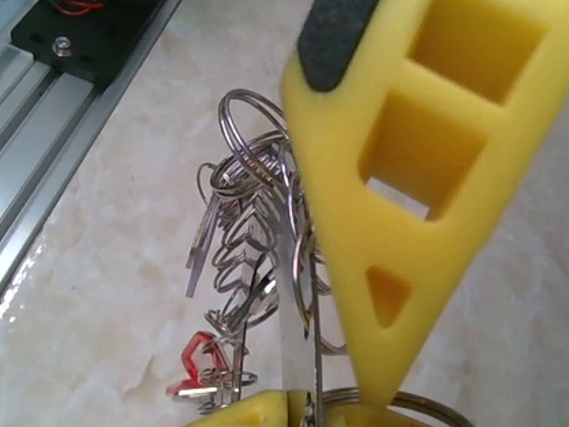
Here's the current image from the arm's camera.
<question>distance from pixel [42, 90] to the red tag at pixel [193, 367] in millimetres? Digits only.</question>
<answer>214</answer>
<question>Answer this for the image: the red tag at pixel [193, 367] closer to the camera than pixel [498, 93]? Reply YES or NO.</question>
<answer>NO.</answer>
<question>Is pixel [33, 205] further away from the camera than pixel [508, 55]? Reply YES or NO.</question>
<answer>YES.</answer>
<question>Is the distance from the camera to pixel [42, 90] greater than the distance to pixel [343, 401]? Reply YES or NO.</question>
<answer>YES.</answer>
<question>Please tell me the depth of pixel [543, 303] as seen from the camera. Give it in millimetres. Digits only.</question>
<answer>391</answer>
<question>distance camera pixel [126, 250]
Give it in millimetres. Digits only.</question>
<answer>315</answer>
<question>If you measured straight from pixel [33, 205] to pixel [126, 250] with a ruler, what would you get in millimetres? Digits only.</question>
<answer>59</answer>
